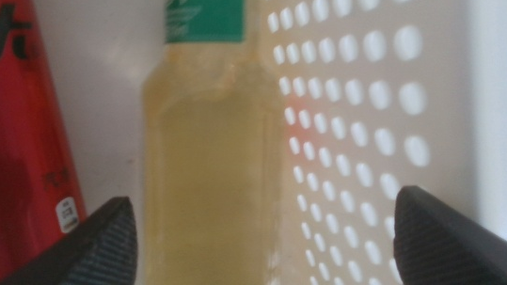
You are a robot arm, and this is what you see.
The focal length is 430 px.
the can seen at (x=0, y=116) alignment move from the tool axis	left 9.1 cm, up 1.9 cm
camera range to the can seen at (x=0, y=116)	14.6 cm
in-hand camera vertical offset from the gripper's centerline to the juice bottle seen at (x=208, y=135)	up 1.3 cm
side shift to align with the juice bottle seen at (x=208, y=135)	left 2.0 cm
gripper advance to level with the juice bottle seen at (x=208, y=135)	3.4 cm
